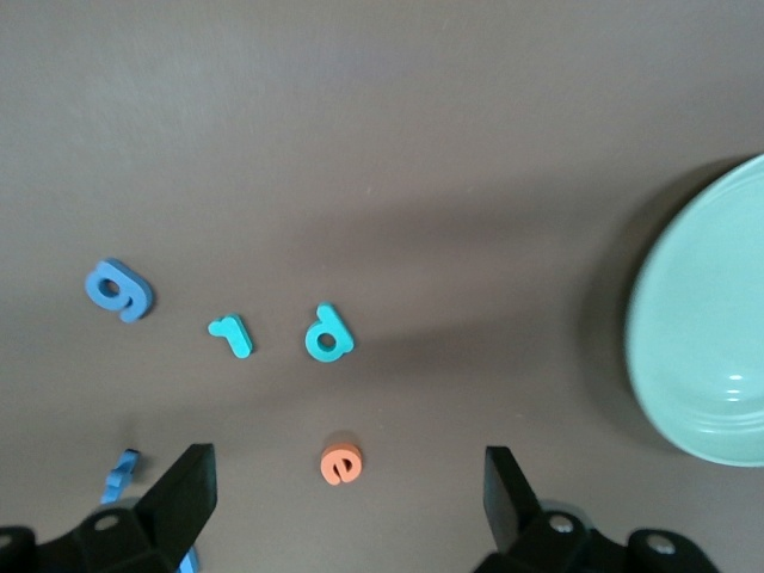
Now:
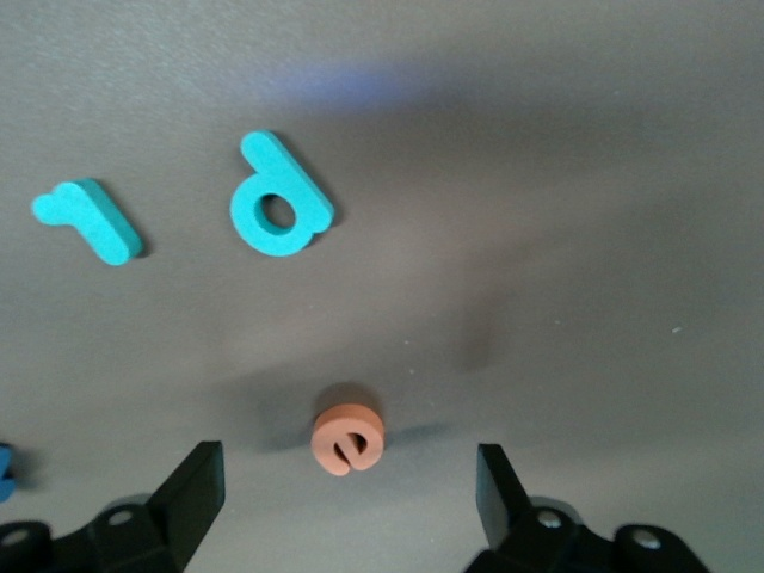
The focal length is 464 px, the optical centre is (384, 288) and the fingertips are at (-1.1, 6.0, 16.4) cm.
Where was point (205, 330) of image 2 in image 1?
[276, 395]
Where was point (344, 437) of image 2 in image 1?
[339, 460]
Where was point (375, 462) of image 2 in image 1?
[356, 477]
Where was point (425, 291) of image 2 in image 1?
[393, 384]
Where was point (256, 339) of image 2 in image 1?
[301, 402]
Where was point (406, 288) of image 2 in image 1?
[384, 382]
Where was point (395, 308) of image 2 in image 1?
[377, 392]
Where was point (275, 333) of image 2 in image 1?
[312, 400]
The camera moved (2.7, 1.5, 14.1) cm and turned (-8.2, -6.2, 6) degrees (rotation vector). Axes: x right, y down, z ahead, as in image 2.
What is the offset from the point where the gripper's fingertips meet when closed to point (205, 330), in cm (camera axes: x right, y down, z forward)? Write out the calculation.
Same point in image 1: (276, 395)
Lens distortion: small
With the camera's turn undone = (276, 395) rotated by (8.2, 6.2, -6) degrees = (338, 333)
Shift in x = 338 - 205 = 133 px
Pixels from centre = 338 - 384 = -46 px
Depth = (focal length × move right - pixels from centre × move ahead) / shift = (464 × 2.7 - (-46) × 14.1) / 133 = (1252.8 - (-648.6)) / 133 = 1901.4 / 133 = 14.3 cm
Right of the camera = (x - centre x) × depth / focal length = (205 - 384) × 14.3 / 464 = -5.5 cm
Down from the camera = (y - centre y) × depth / focal length = (330 - 288) × 14.3 / 464 = 1.3 cm
Offset = (right, down, depth) - fingertips = (-5.5, 1.3, 14.3) - (-1.1, 6.0, 16.4) = (-4.4, -4.7, -2.1) cm
Between the fingers? no
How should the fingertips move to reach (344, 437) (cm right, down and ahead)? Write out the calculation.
Same point in image 1: (339, 460)
Lens distortion: small
With the camera's turn undone = (339, 460) rotated by (8.2, 6.2, -6) degrees = (404, 388)
Shift in x = 404 - 344 = 60 px
Pixels from centre = 404 - 384 = 20 px
Depth = (focal length × move right - pixels from centre × move ahead) / shift = (464 × 2.7 - 20 × 14.1) / 60 = (1252.8 - 282) / 60 = 970.8 / 60 = 16.2 cm
Right of the camera = (x - centre x) × depth / focal length = (344 - 384) × 16.2 / 464 = -1.4 cm
Down from the camera = (y - centre y) × depth / focal length = (437 - 288) × 16.2 / 464 = 5.2 cm
Offset = (right, down, depth) - fingertips = (-1.4, 5.2, 16.2) - (-1.1, 6.0, 16.4) = (-0.3, -0.8, -0.2) cm
Between the fingers? yes
